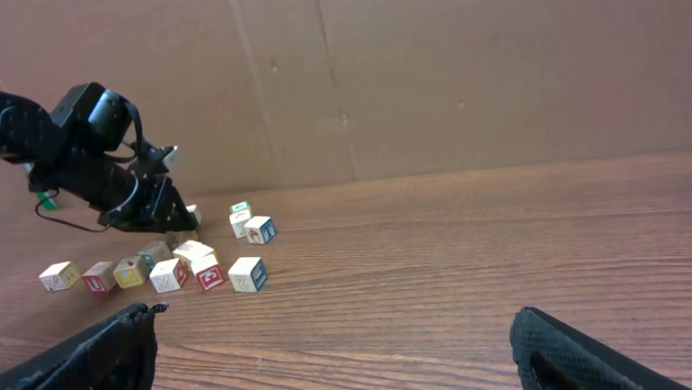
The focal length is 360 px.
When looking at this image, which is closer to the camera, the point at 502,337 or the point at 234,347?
the point at 502,337

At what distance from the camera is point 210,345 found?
357 millimetres

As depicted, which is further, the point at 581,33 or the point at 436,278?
the point at 581,33

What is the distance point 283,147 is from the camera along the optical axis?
26.16 inches

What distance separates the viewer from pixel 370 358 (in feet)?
1.004

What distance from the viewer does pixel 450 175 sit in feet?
1.950

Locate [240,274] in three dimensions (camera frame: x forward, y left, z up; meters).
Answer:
(0.411, 0.123, -0.091)

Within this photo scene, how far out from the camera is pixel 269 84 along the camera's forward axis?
0.613 m

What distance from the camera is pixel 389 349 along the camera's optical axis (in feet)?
1.018

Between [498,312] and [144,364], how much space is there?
1.002 ft

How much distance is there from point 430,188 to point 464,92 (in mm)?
156

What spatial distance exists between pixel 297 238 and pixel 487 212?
0.861 feet

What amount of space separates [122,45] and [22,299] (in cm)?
45.8

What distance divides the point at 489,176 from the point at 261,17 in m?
0.443

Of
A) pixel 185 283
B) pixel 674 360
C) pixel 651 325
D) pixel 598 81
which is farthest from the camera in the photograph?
pixel 598 81

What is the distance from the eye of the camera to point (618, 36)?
47.7cm

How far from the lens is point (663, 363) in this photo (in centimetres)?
25.3

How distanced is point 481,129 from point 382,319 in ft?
1.201

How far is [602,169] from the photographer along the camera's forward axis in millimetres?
509

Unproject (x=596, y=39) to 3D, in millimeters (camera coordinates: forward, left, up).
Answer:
(482, -341, 212)

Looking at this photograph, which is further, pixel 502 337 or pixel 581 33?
pixel 581 33

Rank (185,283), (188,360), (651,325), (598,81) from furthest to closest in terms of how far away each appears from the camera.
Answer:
(598,81) → (185,283) → (188,360) → (651,325)

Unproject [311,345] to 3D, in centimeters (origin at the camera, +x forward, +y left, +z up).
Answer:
(33.3, 3.2, -14.1)
